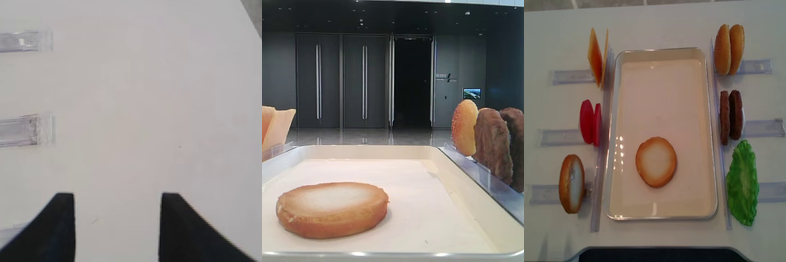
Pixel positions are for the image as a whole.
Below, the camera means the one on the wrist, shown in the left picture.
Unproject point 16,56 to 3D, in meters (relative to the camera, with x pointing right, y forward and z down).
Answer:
(-0.143, 0.475, -0.094)

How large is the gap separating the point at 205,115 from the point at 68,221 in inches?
13.40

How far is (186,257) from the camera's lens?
0.09 m

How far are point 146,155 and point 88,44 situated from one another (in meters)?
0.19

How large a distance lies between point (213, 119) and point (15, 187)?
220 millimetres

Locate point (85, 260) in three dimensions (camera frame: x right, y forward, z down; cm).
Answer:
(-3.8, 31.7, 10.9)

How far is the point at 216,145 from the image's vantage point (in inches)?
15.72

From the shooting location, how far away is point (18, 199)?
1.149ft

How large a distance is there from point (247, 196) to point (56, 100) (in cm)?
22.9

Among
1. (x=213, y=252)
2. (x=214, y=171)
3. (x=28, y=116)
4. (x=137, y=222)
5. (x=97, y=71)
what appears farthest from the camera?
(x=97, y=71)

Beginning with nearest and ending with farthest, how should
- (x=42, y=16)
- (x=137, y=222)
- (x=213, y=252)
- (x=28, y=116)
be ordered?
(x=213, y=252), (x=137, y=222), (x=28, y=116), (x=42, y=16)

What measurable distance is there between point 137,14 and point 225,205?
12.05 inches

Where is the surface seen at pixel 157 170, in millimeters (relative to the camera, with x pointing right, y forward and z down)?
(26, 377, 39)

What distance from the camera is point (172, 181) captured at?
1.211 feet

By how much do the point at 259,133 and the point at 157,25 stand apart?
211mm

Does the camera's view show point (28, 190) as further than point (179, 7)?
No

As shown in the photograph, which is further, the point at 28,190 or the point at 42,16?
the point at 42,16

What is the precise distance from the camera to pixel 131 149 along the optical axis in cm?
39.1

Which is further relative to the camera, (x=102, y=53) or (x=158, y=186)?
(x=102, y=53)

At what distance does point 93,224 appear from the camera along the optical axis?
13.30 inches

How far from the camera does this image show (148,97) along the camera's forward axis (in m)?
0.44

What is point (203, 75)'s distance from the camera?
0.47m

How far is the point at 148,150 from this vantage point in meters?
0.39
